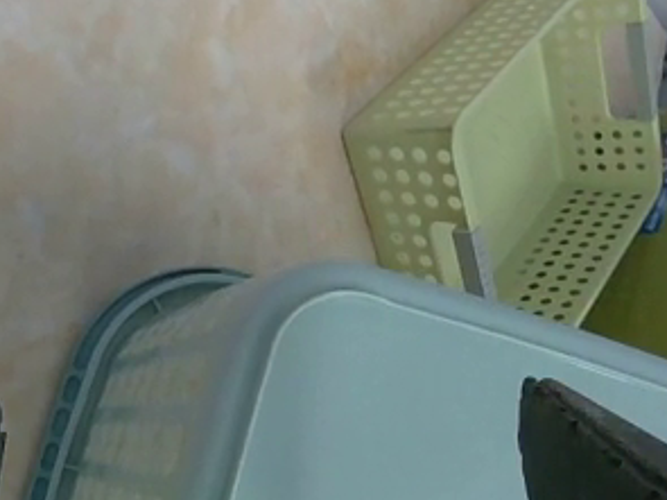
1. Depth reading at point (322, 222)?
52.0 cm.
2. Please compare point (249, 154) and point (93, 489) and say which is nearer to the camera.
Point (93, 489).
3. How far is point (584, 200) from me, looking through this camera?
75.8 cm.
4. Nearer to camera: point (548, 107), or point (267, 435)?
Point (267, 435).
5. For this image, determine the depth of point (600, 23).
69.6 cm.
